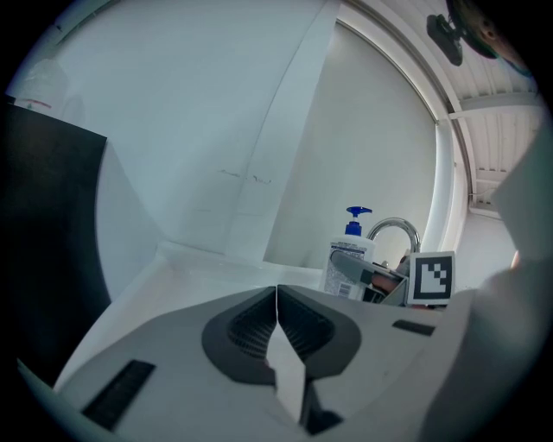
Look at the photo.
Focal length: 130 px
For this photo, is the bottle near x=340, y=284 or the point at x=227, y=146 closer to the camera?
The bottle near x=340, y=284
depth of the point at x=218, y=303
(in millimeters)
74 mm
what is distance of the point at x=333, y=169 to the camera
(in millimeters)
491 mm
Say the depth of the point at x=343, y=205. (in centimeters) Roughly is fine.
53 cm
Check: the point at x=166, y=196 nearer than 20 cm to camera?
No
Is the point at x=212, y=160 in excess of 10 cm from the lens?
Yes
